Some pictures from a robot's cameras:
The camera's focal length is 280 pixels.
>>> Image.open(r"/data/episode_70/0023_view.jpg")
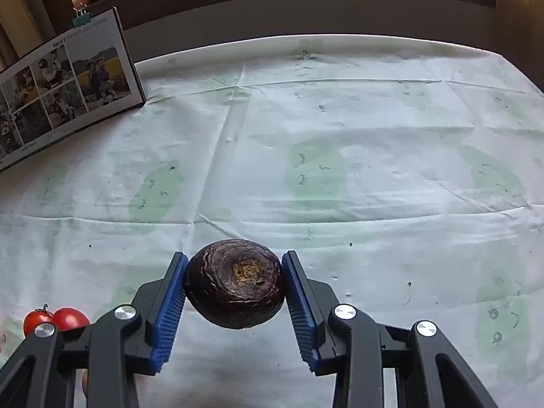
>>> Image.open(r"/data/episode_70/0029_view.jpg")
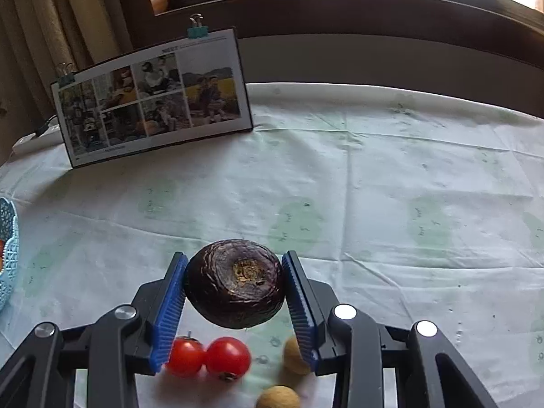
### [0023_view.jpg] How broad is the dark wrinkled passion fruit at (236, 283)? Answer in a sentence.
The true width of the dark wrinkled passion fruit at (236, 283) is 0.038 m.

